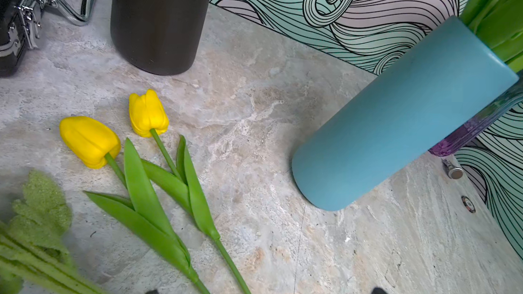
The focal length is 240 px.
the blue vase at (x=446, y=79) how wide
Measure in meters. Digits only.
0.082
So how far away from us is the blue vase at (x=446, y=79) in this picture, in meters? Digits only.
0.192
